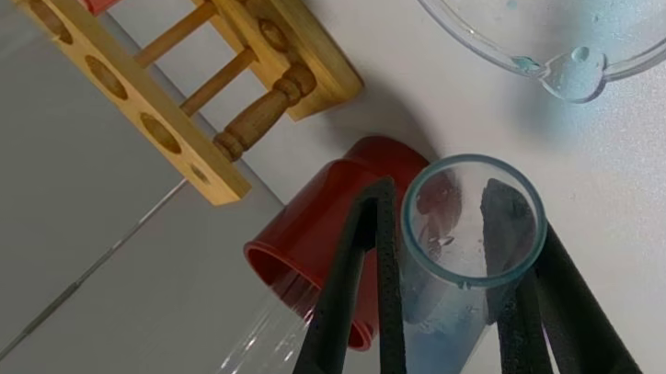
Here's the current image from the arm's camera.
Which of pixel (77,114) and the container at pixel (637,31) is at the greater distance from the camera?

pixel (77,114)

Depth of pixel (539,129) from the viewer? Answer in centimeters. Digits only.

23.3

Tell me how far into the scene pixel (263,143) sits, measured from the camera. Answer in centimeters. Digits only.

43.9

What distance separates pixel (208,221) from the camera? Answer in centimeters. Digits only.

47.8

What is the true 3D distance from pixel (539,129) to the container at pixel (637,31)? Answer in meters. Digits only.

0.092

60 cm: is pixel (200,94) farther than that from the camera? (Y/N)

N.

